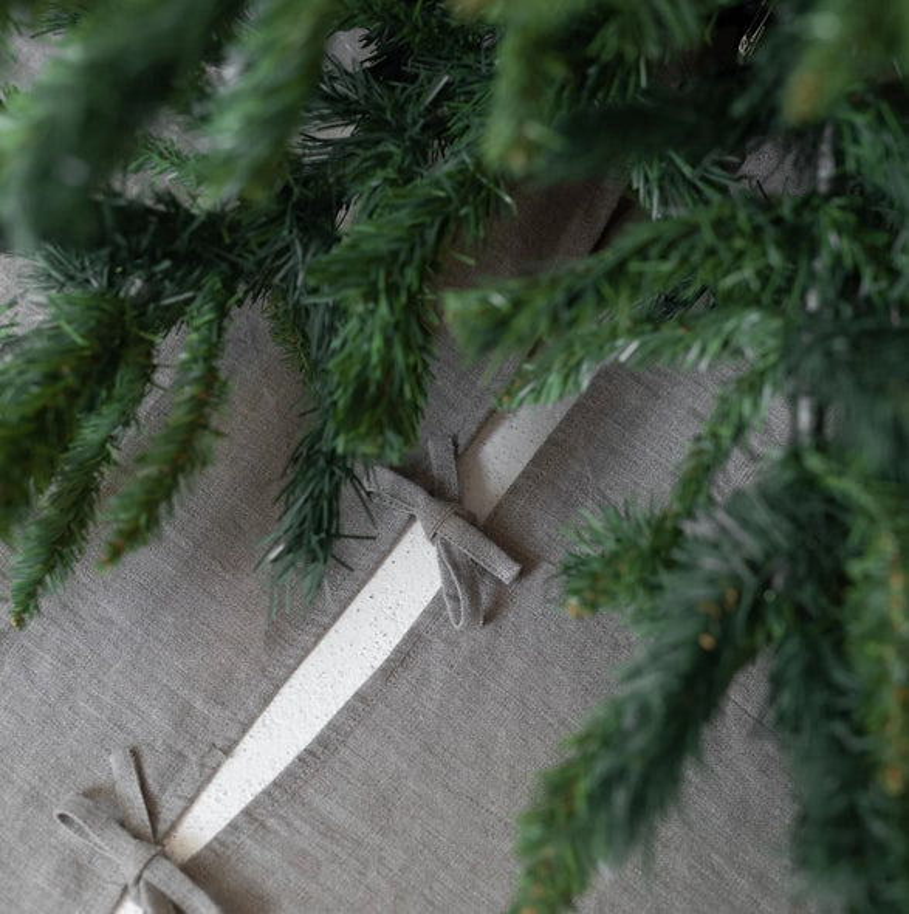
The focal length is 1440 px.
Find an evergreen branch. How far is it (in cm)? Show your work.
Pixel: (643, 282)
Opposite edges: (457, 335), (850, 223)
Span in pixels = √((850 - 457)² + (335 - 223)²) = 409 px
Actual span ≈ 18.8 cm
Depth = focal length × actual span / span in pixels = 1440 × 18.8 / 409 = 66.2 cm
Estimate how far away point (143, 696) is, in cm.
93.9
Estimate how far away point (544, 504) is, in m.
0.967
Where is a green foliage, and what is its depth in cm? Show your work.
Pixel: (75, 488)
Opposite edges: (13, 621), (146, 343)
Span in pixels = √((146 - 13)² + (621 - 343)²) = 308 px
Actual span ≈ 16.9 cm
Depth = focal length × actual span / span in pixels = 1440 × 16.9 / 308 = 79.0 cm
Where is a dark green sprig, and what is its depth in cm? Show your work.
Pixel: (394, 305)
Opposite edges: (350, 451), (443, 163)
Span in pixels = √((443 - 350)² + (451 - 163)²) = 303 px
Actual span ≈ 14.7 cm
Depth = focal length × actual span / span in pixels = 1440 × 14.7 / 303 = 69.9 cm
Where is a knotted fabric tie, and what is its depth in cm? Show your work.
Pixel: (448, 533)
Opposite edges: (383, 467), (485, 614)
Span in pixels = √((485 - 383)² + (614 - 467)²) = 179 px
Actual span ≈ 11.8 cm
Depth = focal length × actual span / span in pixels = 1440 × 11.8 / 179 = 94.9 cm
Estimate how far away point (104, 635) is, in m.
0.942
